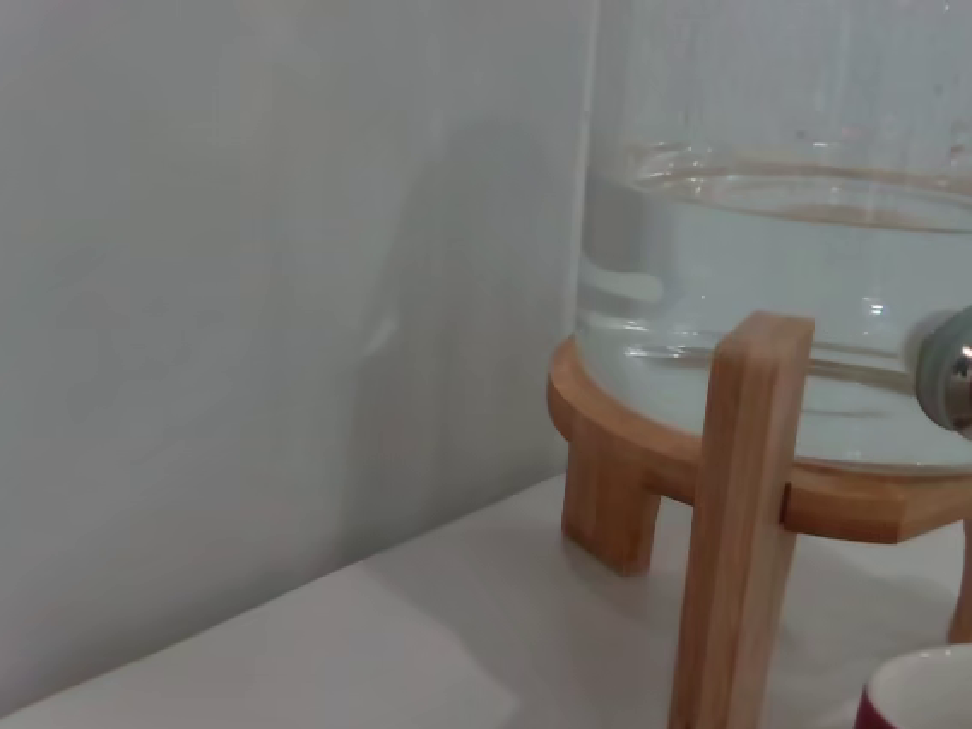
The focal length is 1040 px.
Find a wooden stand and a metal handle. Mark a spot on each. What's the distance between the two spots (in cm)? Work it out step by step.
Wooden stand: pixel (757, 497), depth ≈ 23.2 cm
Metal handle: pixel (959, 368), depth ≈ 23.8 cm
Difference across the image ≈ 5.5 cm
Depth difference = 23.8 − 23.2 = 0.6 cm
Straight-line distance = √(difference across the image² + depth difference²) = √(5.5² + 0.6²) = 5.5 cm
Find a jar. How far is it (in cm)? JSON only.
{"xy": [798, 154], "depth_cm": 25.8}
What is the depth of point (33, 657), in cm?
33.1
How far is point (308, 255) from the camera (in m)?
0.357
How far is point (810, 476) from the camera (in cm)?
25.4
